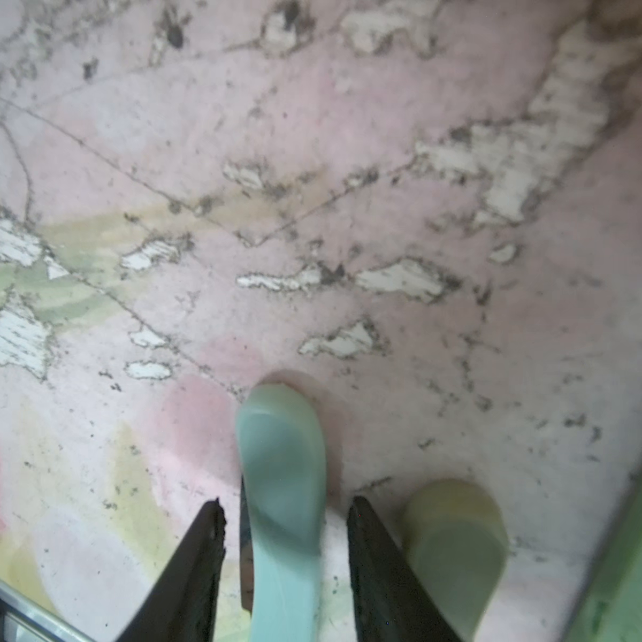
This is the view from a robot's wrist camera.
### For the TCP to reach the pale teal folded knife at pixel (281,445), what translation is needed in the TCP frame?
0.0cm to the left, then 2.2cm up, then 0.2cm forward

